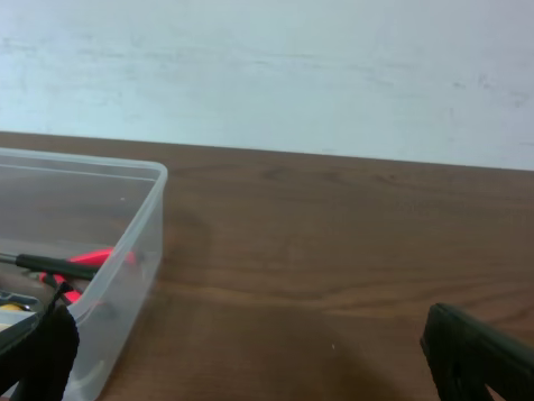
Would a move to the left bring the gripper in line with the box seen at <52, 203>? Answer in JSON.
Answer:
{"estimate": true}
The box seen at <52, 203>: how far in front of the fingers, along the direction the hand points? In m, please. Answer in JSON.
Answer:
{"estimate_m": 0.248}
